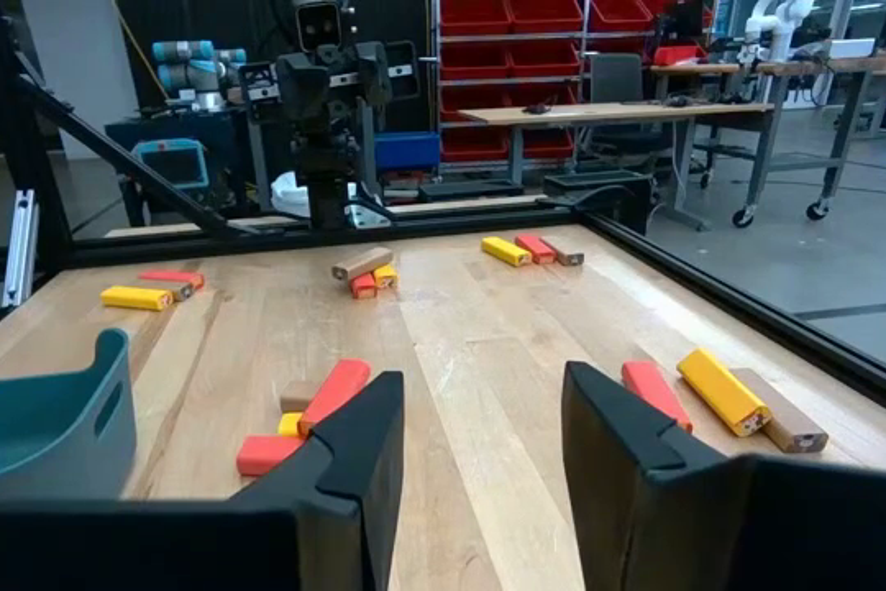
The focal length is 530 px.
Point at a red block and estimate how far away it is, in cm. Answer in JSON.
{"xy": [347, 378], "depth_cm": 37.1}
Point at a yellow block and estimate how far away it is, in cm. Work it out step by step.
Location: (740, 409)
Edge pixels: (687, 356), (759, 428)
Apparent size = sqrt((759 - 687)**2 + (428 - 356)**2) = 102 px
Real size ~ 7.0 cm
Distance = focal length * real size / apparent size = 530 * 7.0 / 102 = 36.4 cm
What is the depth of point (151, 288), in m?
0.59
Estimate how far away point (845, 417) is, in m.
0.35
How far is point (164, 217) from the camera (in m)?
2.73
